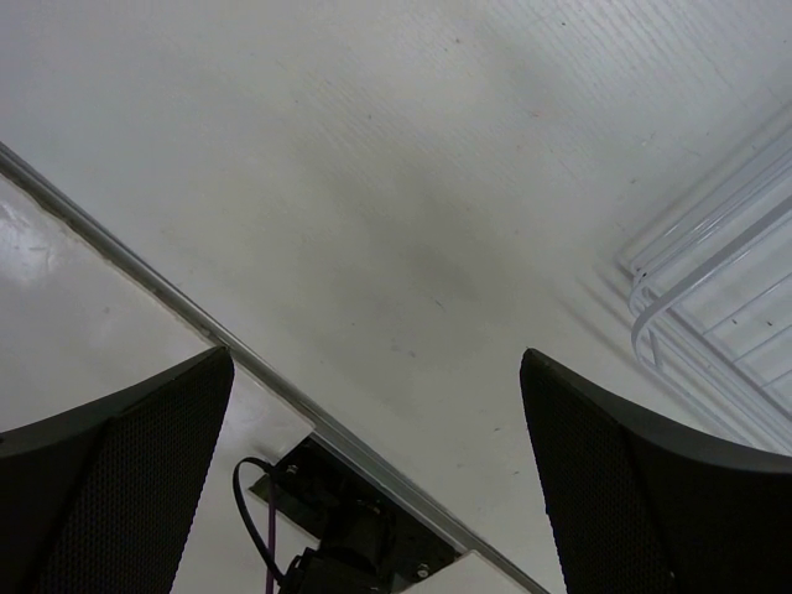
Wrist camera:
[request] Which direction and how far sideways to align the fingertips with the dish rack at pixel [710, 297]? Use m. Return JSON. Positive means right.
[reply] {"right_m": 0.223}
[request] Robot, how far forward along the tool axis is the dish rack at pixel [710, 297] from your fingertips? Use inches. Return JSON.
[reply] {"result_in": 5.3}
